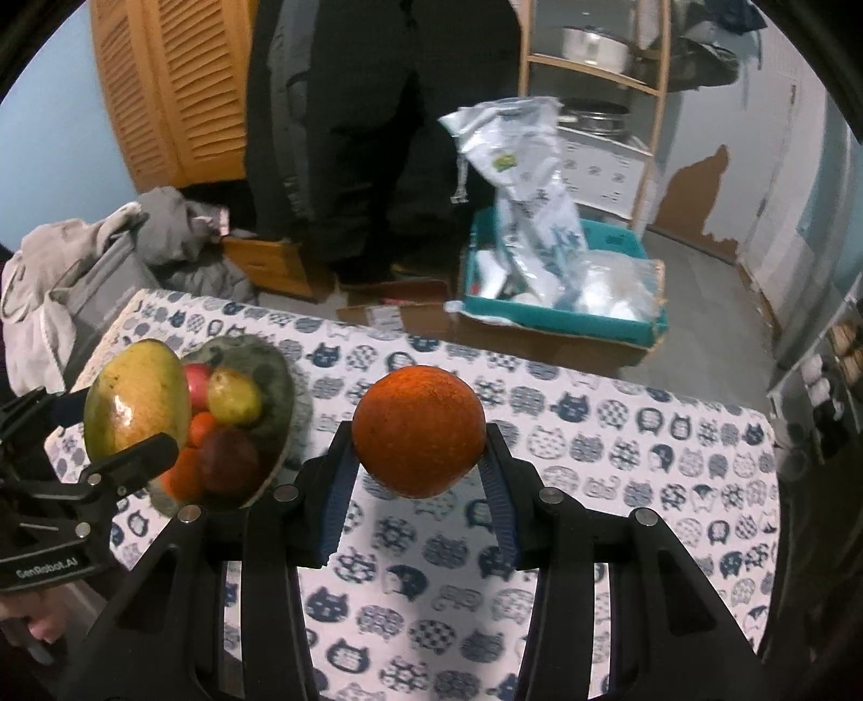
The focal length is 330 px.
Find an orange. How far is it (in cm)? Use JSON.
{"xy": [419, 430], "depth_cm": 9.9}
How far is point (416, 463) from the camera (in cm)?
9.9
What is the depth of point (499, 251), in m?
0.538
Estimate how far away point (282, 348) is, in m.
0.419
